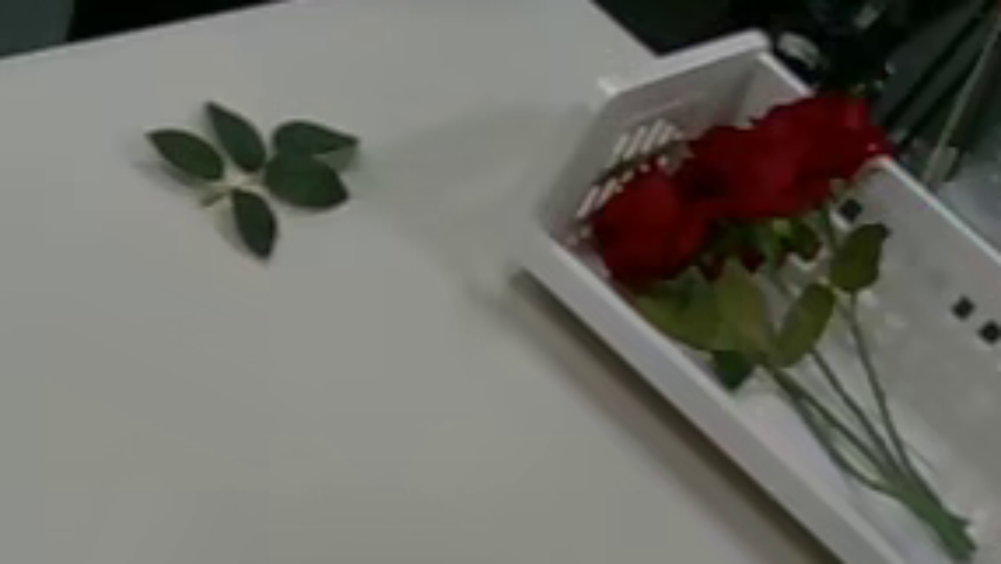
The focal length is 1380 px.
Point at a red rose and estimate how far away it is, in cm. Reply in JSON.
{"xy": [645, 229], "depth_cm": 82.2}
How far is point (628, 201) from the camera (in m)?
0.825
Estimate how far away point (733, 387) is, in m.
0.827
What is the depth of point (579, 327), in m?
0.817
